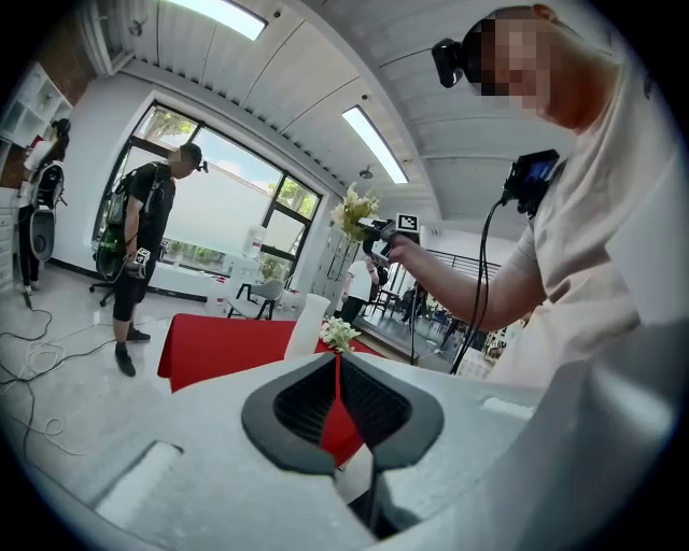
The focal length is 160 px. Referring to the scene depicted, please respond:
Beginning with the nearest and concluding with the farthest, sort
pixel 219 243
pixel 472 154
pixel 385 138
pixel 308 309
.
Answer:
pixel 308 309 < pixel 472 154 < pixel 385 138 < pixel 219 243

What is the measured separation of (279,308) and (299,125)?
2985 millimetres

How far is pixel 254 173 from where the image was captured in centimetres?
240.1

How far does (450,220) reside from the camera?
261.1 centimetres

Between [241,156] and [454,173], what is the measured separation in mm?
3320

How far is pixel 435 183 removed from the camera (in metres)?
2.068

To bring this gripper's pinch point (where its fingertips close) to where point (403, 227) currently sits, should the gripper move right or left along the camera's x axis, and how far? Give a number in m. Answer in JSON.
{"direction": "right", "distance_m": 0.156}

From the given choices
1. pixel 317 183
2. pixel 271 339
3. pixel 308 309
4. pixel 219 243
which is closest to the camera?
pixel 308 309

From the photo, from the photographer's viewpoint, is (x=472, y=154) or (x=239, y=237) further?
(x=239, y=237)

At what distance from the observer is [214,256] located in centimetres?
234.9

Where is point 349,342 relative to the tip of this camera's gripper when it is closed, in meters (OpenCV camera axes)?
(0.030, 0.312, 0.694)

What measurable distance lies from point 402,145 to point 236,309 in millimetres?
2705

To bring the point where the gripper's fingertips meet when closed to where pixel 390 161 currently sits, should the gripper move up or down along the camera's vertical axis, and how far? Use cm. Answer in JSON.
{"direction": "up", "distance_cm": 135.1}

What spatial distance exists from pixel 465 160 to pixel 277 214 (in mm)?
3090

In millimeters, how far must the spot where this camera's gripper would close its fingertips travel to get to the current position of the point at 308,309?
403

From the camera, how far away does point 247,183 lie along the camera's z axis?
2371 millimetres

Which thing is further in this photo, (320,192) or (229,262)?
(320,192)

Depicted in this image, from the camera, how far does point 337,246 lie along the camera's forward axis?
123.75 inches

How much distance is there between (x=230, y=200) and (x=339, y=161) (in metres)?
1.953

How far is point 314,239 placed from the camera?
10.353ft

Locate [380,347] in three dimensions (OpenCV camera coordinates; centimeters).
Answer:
(71.2, 137.8, 280.2)

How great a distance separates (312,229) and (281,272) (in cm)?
112.2

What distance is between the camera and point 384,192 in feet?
9.766

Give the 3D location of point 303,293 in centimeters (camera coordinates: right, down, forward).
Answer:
(-76.1, 40.7, 312.0)

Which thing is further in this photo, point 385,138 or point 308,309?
point 385,138

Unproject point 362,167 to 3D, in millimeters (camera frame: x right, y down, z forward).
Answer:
(343, -1775, 2454)

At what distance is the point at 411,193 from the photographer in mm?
2681
